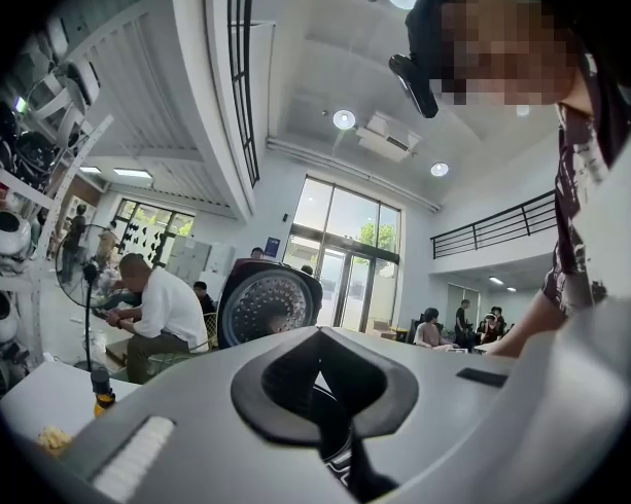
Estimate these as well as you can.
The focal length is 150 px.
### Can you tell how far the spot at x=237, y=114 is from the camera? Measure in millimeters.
About 1792 mm.

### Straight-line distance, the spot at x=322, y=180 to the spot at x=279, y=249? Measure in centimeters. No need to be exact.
About 269 cm.

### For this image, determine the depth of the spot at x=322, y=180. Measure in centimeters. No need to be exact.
About 473 cm.

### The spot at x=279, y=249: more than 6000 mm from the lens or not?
No.

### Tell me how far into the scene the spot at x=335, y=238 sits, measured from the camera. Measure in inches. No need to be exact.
About 175 in.

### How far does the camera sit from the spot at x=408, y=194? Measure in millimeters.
About 4759 mm.

